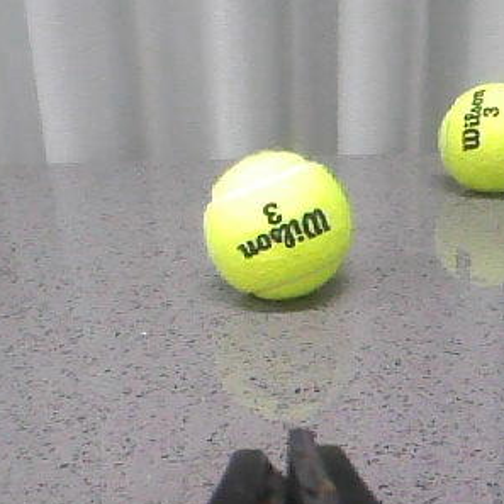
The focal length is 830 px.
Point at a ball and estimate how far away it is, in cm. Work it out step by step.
Position in the image: (275, 219)
Endpoints: (278, 151), (278, 299)
Size in pixels = 299 − 151 = 148 px
Real size ≈ 6.6 cm
Distance = focal length × real size ÷ size in pixels = 830 × 6.6 ÷ 148 = 37.0 cm
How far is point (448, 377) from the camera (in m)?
0.319
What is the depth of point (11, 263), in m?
0.456
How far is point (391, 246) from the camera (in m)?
0.456
